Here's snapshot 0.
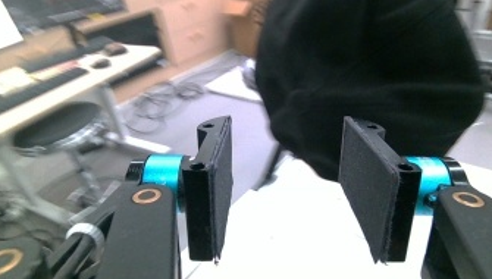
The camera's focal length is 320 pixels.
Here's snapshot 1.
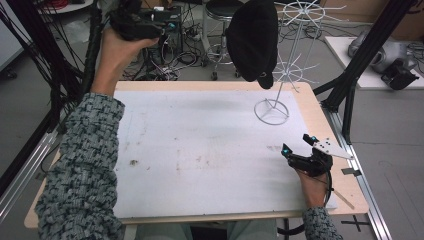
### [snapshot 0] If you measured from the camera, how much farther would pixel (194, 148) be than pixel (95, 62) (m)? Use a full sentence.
The camera's distance to pixel (194, 148) is greater than its distance to pixel (95, 62) by 0.50 m.

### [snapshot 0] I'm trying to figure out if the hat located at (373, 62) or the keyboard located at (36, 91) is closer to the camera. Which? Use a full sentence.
Of the hat located at (373, 62) and the keyboard located at (36, 91), the lower depth value goes to the hat.

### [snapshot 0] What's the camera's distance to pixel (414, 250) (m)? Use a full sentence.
The distance between the camera and pixel (414, 250) comes out to 0.49 m.

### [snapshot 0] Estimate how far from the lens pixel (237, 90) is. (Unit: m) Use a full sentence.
Pixel (237, 90) appears at a camera distance of 2.45 m.

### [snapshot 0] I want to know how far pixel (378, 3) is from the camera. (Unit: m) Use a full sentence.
Along the camera's viewing axis, pixel (378, 3) is 0.25 m out.

